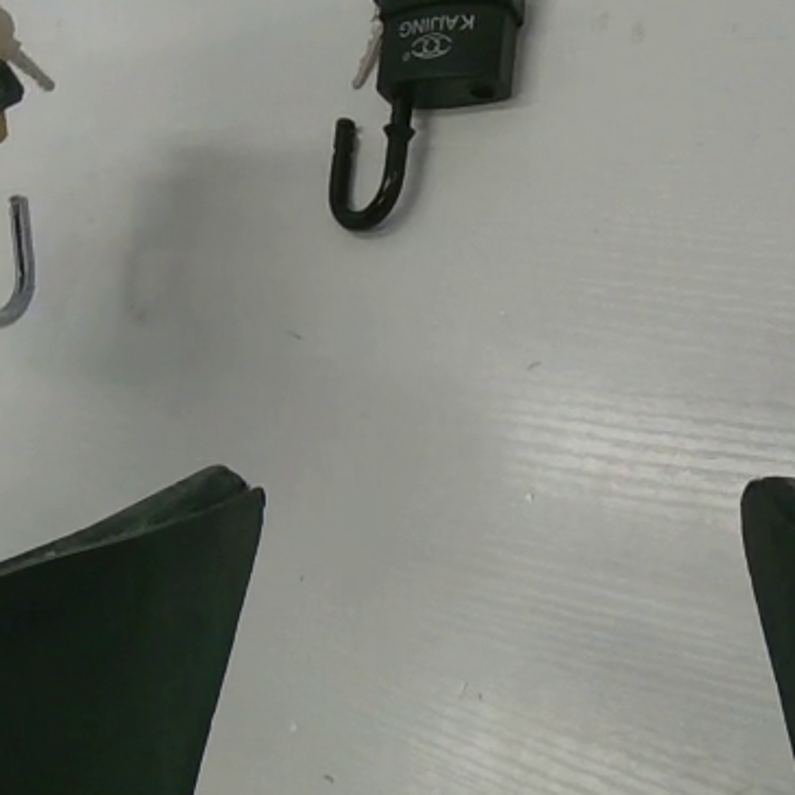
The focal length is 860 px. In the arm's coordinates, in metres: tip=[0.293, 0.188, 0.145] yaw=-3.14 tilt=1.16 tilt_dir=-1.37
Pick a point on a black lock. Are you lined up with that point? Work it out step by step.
Black lock: pixel (451, 7)
Going straight down, the gripper lands at: (678, 541)
Error right in the picture ≈ -0.073 m
Error up in the picture ≈ 0.201 m
Picture right, in the arm's axes = (cos(yaw), sin(yaw)) = (cos(-3.14), sin(-3.14)) = (-1.000, -0.002)
Picture up, in the arm's axes = (-sin(yaw), cos(yaw)) = (0.002, -1.000)
Move = error right × picture right + error up × picture up = -0.073 × (-1.000, -0.002) + 0.201 × (0.002, -1.000) = (0.073, -0.201) m
Goal = tip + move = (0.293, 0.188) + (0.073, -0.201) = (0.366, -0.013) m
Length of the move = √(0.073² + (-0.201)²) = 0.214 m
Lined up (within 0.02 m)? 0.214 ≥ 0.02, so no
